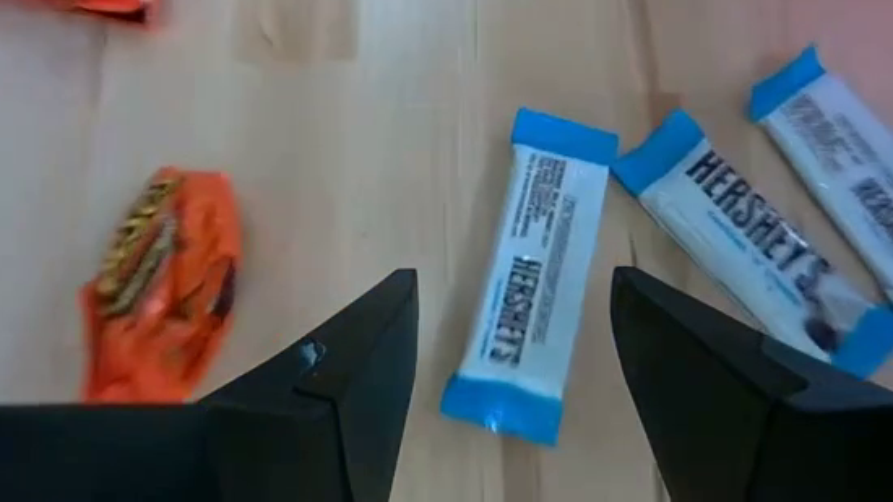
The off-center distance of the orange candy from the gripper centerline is 9 cm left.
